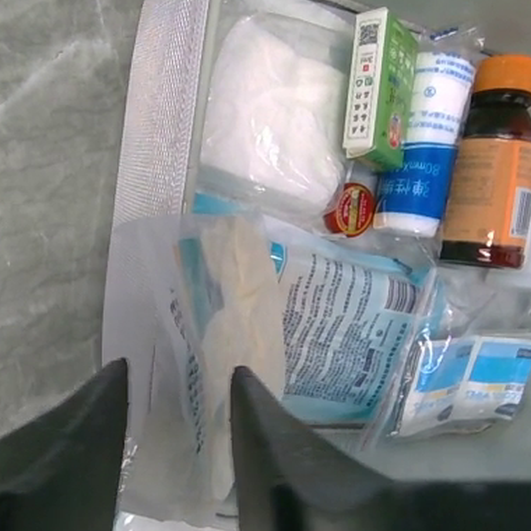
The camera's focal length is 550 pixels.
> Tell me how long the small green cardboard carton is, end to end. Spell it out.
six centimetres
